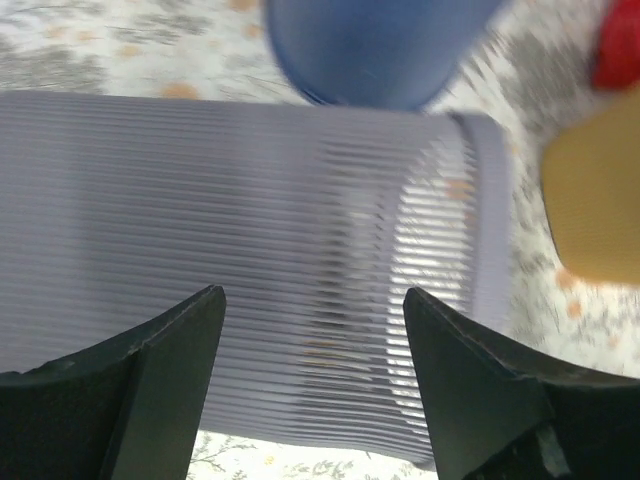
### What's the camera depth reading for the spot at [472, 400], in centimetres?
8.6 centimeters.

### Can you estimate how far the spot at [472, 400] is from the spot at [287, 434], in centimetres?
Around 14.4 centimeters.

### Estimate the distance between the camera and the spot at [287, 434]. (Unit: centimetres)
Looks like 20.4 centimeters.

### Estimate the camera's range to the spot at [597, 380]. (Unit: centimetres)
About 6.3 centimeters.

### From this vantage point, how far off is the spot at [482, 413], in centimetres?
Somewhere near 8.1 centimeters.

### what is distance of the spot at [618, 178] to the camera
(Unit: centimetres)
Maybe 36.7 centimeters.

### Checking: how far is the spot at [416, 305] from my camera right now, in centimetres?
Depth: 13.5 centimeters.

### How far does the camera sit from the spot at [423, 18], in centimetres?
28.7 centimeters.

